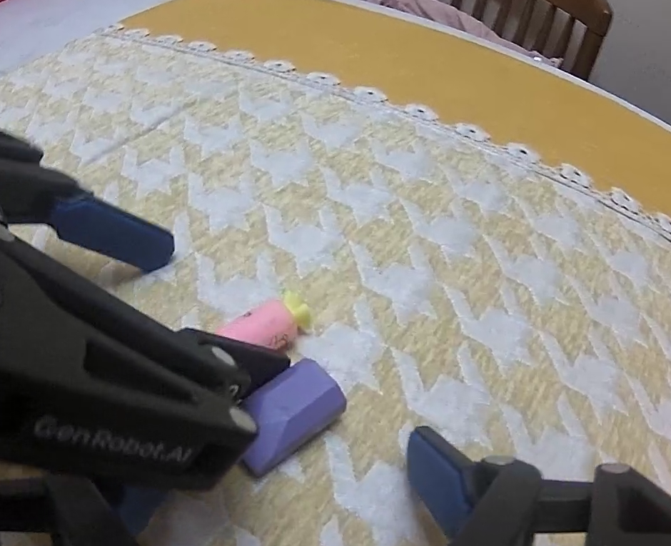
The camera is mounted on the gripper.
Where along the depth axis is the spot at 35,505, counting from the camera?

Around 7.7 cm.

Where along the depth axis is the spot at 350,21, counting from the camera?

Around 43.7 cm.

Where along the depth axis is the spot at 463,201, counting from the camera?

Around 26.6 cm.

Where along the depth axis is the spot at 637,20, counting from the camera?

Around 86.5 cm.

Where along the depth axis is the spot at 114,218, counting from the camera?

Around 17.9 cm.

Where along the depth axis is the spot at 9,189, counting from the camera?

Around 13.9 cm.

